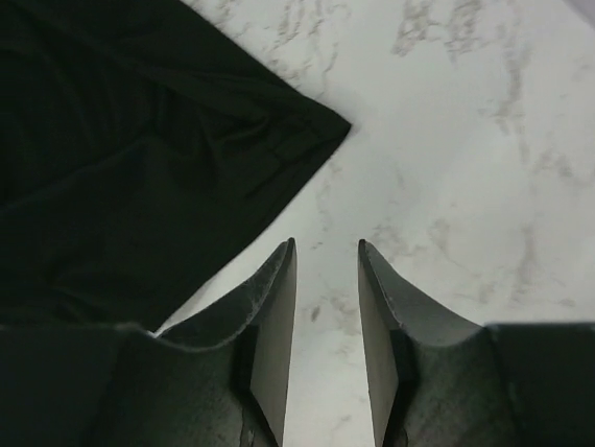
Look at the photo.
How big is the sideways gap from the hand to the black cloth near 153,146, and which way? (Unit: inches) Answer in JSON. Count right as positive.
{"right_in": -5.3}
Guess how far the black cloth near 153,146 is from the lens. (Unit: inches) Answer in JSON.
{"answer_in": 12.5}
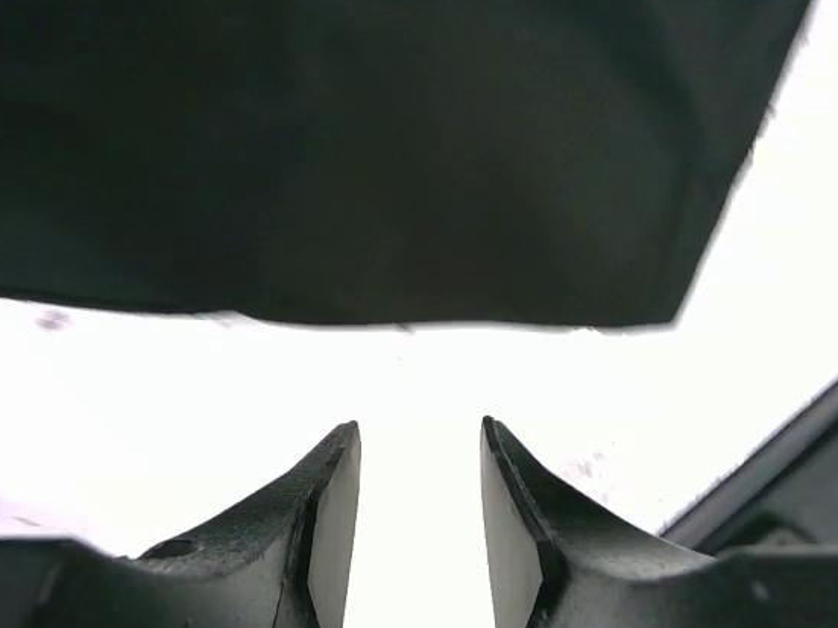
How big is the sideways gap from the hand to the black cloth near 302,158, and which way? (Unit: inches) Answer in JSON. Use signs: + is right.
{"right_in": -1.3}
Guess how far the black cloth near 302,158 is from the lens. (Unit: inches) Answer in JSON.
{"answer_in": 6.6}
